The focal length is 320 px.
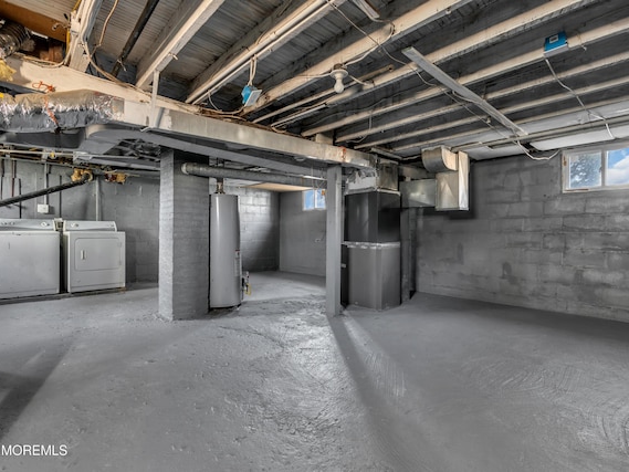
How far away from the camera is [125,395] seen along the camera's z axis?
1.99 m

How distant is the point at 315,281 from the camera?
6.50 meters

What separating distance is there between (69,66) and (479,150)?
14.3 feet

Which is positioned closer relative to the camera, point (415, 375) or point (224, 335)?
point (415, 375)

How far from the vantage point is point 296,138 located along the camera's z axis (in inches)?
129

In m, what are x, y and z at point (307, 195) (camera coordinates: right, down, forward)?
(-0.16, -0.97, 7.50)

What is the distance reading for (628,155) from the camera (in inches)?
148

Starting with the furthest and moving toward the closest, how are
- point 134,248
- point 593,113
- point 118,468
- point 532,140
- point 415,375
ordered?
point 134,248 → point 532,140 → point 593,113 → point 415,375 → point 118,468

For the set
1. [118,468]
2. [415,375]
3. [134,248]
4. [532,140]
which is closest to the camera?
[118,468]

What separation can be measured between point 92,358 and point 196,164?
217 cm

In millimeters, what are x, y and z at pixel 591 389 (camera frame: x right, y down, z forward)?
(1890, 1049, 2181)

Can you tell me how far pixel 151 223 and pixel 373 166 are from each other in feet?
14.5

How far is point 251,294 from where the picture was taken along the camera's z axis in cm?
506

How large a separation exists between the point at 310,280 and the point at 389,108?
14.4 feet

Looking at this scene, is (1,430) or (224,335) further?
(224,335)

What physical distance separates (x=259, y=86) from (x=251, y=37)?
0.72 meters

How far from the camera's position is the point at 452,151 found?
402 cm

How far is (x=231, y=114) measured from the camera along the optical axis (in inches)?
110

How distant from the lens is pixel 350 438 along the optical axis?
163 centimetres

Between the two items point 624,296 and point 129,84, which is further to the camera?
point 624,296

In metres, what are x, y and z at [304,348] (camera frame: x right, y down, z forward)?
(-0.09, 1.02, 2.86)

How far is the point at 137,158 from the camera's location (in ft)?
13.6

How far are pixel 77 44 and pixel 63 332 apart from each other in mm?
2708
